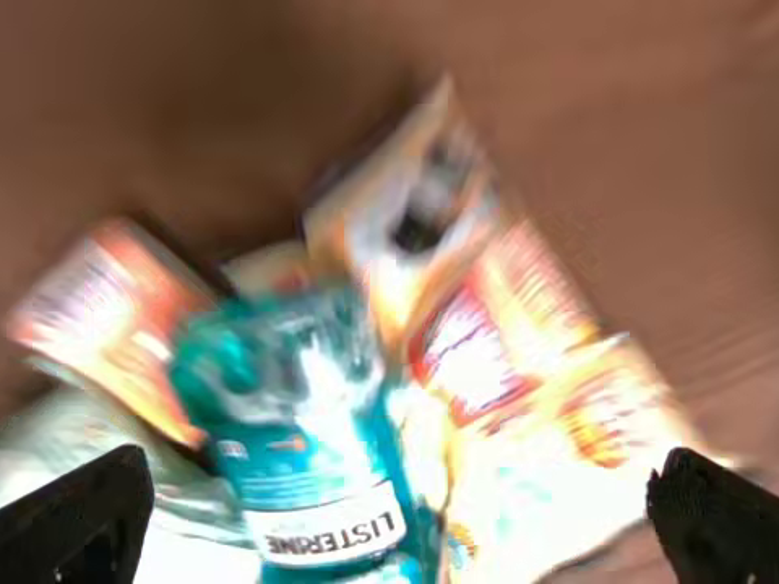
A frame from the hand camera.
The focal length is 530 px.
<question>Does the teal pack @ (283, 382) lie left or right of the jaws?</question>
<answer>With the gripper as reference, the teal pack @ (283, 382) sits to the left.</answer>
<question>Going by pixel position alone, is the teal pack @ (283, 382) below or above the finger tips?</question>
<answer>In the image, the teal pack @ (283, 382) is above the finger tips.</answer>
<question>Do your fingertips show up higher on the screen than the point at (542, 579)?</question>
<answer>Yes.</answer>
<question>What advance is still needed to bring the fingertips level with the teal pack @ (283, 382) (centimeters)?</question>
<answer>The gripper's remaining advance to be level with the teal pack @ (283, 382) is 6.5 centimeters.</answer>
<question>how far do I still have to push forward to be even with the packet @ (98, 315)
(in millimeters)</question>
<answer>Only counting the approach direction, the packet @ (98, 315) is forward of the fingertip plane by 74 millimeters.</answer>
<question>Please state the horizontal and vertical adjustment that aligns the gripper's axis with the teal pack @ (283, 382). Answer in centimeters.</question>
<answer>The sideways and vertical offset from the gripper's axis to the teal pack @ (283, 382) is 3.5 centimeters to the left and 2.5 centimeters down.</answer>
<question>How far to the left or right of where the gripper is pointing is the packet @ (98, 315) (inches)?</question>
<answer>The off-center distance of the packet @ (98, 315) from the gripper centerline is 3.7 inches to the left.</answer>
